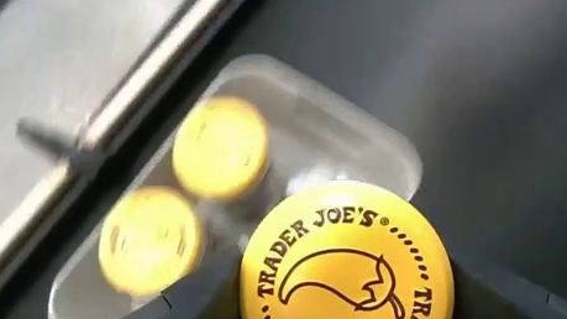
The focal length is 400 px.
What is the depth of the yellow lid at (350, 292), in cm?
8.5
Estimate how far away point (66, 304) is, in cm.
21.8
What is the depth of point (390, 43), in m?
0.350
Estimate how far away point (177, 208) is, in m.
0.194
